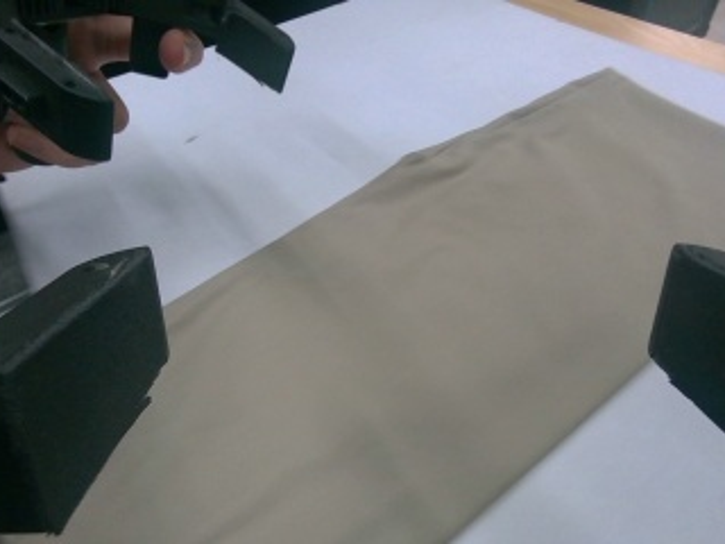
depth diff the surface at (379, 316) - the surface at (721, 259): 17.0 cm.
farther-by the surface at (535, 218) vs the surface at (279, 409): 6.5 cm.
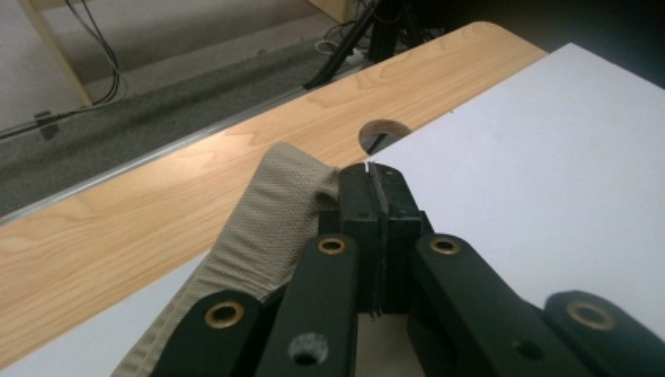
depth diff the surface at (552, 162) - the surface at (428, 330): 17.9 cm.
farther-by the surface at (469, 66) vs the surface at (66, 212): 13.1 cm.
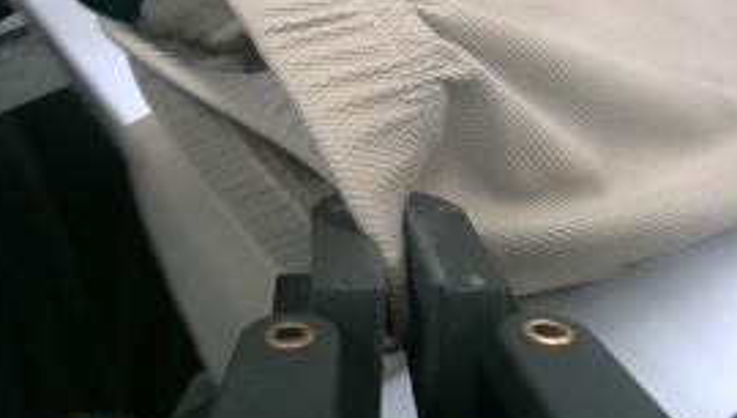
depth diff the surface at (36, 132) - the surface at (492, 129): 19.3 cm.
